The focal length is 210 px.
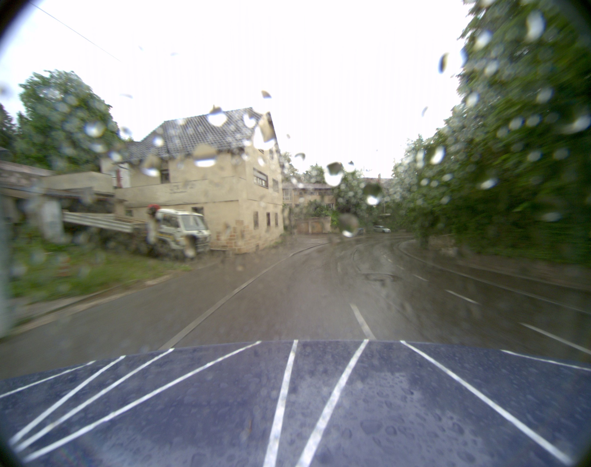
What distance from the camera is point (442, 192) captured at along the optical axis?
9560 millimetres

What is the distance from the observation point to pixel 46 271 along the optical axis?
6.30 m

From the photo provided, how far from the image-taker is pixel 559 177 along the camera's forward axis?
4822 millimetres

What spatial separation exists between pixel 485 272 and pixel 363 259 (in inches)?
205

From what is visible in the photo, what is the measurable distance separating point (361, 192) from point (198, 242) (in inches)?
1520

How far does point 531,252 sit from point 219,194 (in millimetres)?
13559

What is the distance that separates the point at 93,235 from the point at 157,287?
7.33 m

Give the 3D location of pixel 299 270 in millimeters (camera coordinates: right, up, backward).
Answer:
(113, -1458, -8777)

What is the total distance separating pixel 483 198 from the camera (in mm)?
6820

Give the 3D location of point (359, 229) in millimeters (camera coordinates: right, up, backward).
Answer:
(11069, 1019, -36346)

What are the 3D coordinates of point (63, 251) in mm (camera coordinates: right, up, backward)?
(-10035, -690, -8910)

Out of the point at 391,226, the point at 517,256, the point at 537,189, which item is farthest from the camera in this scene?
the point at 391,226

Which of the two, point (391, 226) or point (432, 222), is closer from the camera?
point (432, 222)

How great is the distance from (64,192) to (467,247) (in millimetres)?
22922

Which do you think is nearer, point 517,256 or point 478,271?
point 517,256

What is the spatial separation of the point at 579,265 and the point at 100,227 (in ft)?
53.1

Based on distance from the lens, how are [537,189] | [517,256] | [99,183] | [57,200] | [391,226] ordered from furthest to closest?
1. [391,226]
2. [99,183]
3. [57,200]
4. [517,256]
5. [537,189]

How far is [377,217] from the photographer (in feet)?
140

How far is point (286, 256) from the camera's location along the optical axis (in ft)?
42.4

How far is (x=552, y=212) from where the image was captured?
539 cm

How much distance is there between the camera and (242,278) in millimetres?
7278

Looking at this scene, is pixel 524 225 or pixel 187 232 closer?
pixel 524 225

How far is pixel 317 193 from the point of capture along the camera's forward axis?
1833 inches
